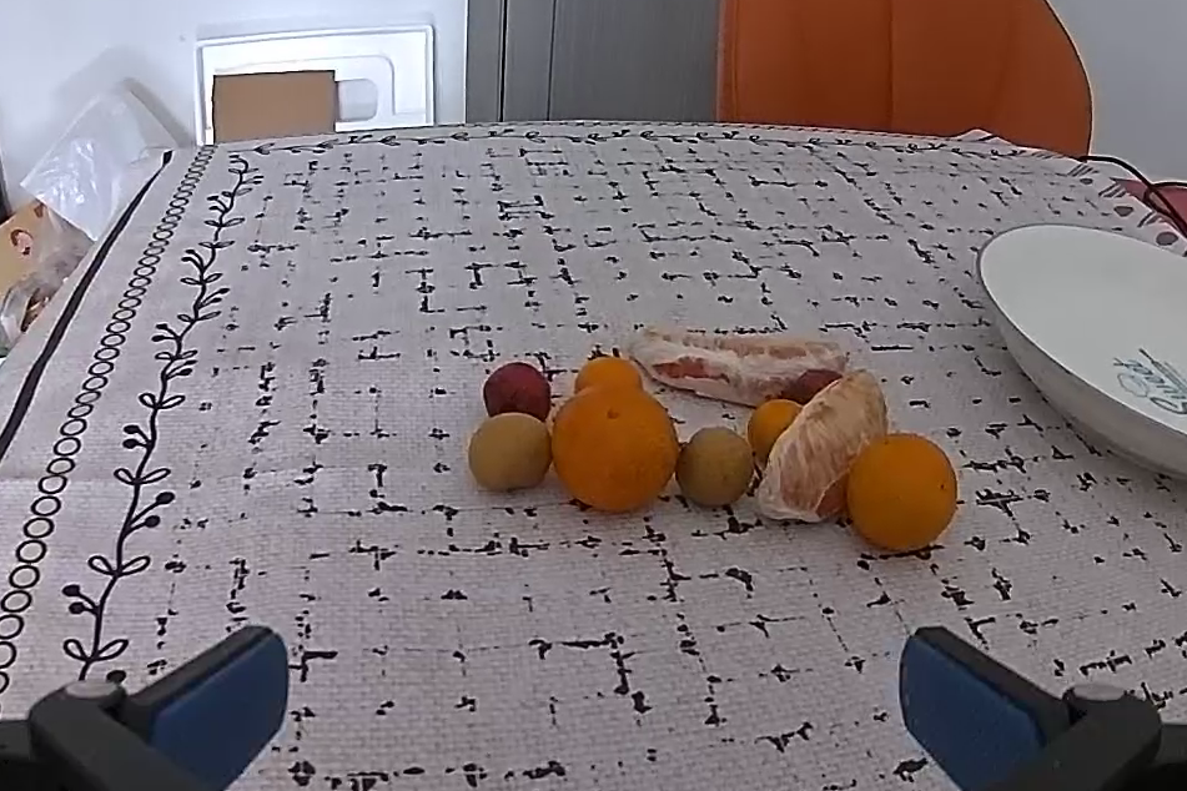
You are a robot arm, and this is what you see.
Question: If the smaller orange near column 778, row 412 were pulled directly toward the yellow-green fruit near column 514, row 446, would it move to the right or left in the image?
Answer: Left.

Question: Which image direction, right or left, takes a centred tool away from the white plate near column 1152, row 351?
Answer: Left.

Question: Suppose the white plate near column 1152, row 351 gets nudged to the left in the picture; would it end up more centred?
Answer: Yes.

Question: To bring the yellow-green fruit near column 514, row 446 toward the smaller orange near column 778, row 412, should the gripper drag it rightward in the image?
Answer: Yes.

